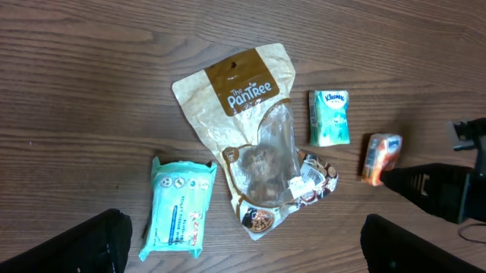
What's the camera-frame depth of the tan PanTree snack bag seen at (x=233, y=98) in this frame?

Roughly 0.285 m.

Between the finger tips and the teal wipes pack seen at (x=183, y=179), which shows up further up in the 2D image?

The teal wipes pack seen at (x=183, y=179).

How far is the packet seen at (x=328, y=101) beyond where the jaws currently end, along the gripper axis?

Roughly 0.240 m.

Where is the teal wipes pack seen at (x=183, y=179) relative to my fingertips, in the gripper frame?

Left 0.072 m, then down 0.102 m, then forward 0.171 m.

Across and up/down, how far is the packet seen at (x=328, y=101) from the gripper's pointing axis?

Right 0.111 m, then down 0.029 m.

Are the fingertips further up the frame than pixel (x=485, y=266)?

Yes.

